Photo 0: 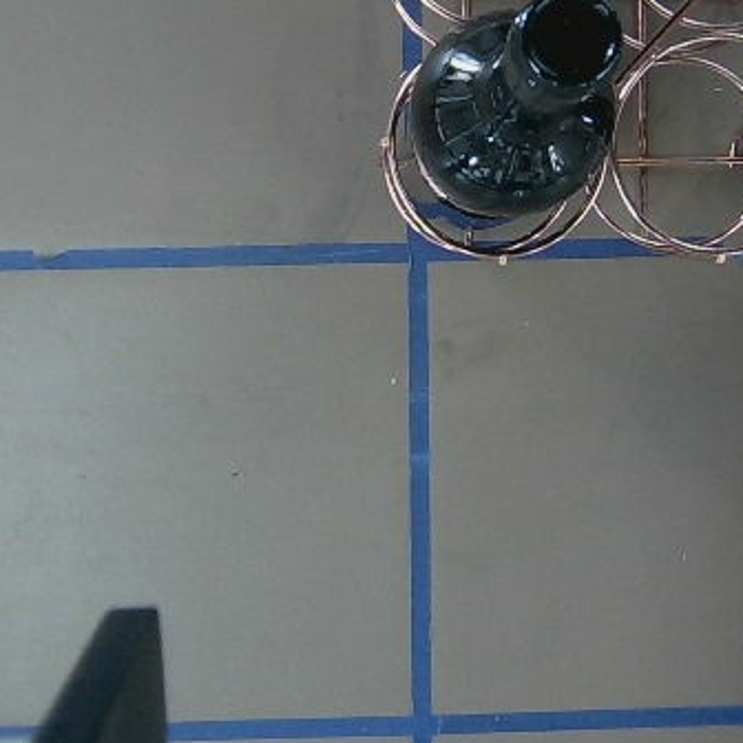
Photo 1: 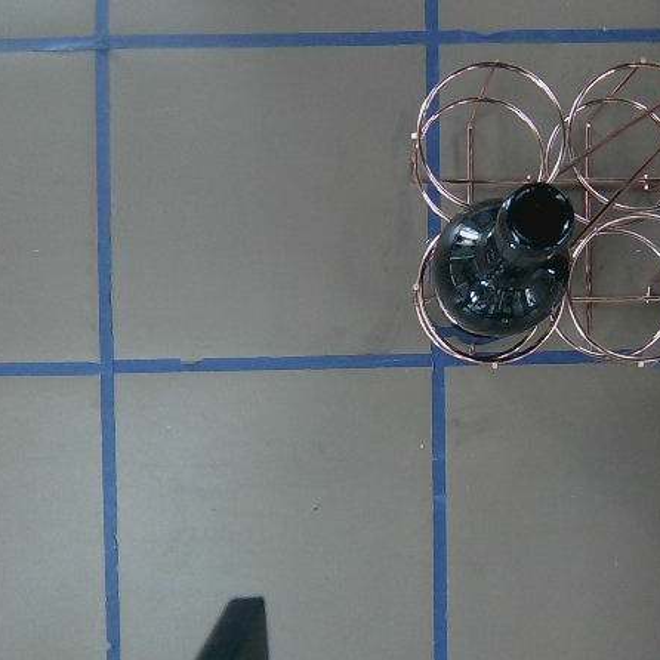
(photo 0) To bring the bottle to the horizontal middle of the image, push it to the left.
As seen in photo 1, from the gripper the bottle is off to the right.
